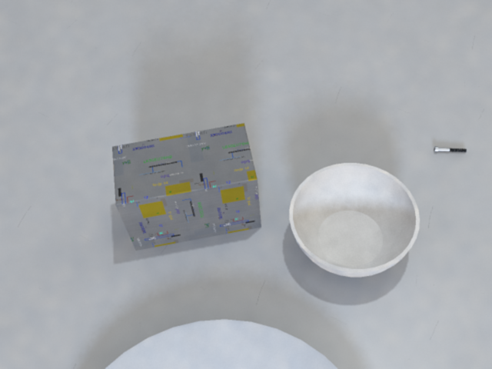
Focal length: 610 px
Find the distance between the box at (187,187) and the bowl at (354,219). Estimated: 163 mm.
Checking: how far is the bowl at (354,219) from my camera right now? The depth is 566 mm.
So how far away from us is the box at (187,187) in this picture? About 507 mm.
